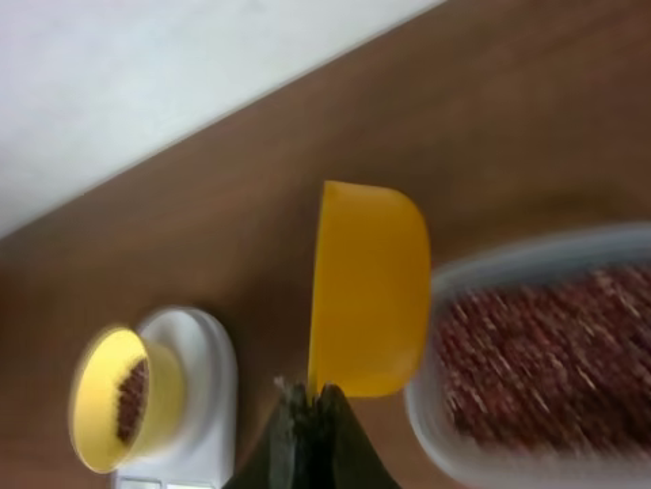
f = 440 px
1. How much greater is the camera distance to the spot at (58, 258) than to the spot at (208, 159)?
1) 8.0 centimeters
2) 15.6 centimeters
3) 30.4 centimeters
2
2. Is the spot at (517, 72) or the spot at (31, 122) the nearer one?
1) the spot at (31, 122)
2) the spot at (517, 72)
2
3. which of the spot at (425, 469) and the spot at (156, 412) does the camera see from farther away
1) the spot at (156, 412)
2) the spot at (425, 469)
1
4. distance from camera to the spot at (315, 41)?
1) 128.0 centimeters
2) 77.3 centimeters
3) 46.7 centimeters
3
